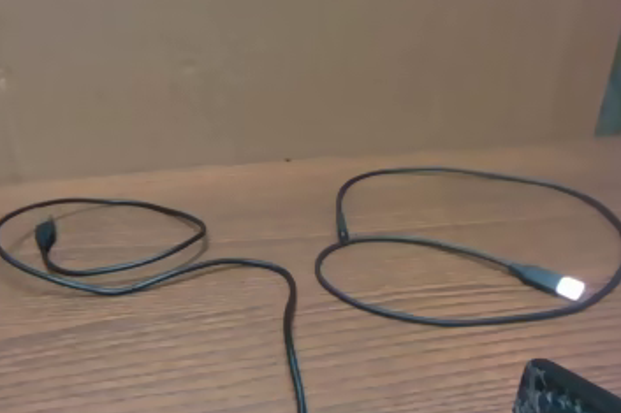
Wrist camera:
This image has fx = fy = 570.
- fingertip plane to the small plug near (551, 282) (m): 0.27
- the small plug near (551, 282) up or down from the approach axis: down
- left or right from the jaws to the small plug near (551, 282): right
